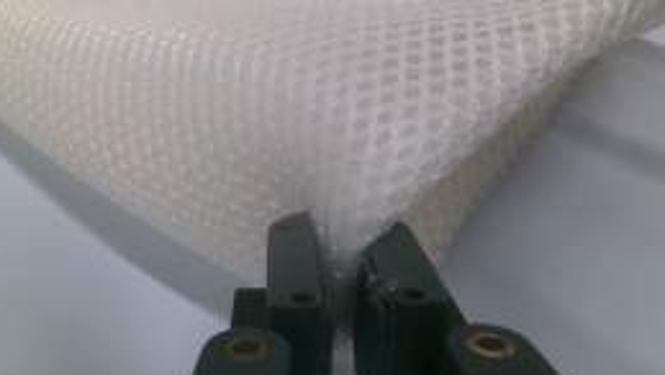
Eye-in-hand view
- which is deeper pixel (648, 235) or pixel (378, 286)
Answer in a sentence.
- Checking pixel (648, 235) against pixel (378, 286), the farther from the camera turns out to be pixel (648, 235).
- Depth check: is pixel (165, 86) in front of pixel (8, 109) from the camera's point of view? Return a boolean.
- True
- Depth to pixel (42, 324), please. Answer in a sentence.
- In camera coordinates, pixel (42, 324) has a depth of 13.2 cm.
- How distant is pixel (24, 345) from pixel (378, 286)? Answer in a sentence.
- Pixel (378, 286) and pixel (24, 345) are 9.7 cm apart.
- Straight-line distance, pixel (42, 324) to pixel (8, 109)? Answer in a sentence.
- The 3D distance between pixel (42, 324) and pixel (8, 109) comes to 7.0 cm.
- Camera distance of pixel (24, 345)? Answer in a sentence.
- The camera sees pixel (24, 345) at a depth of 12.9 cm.
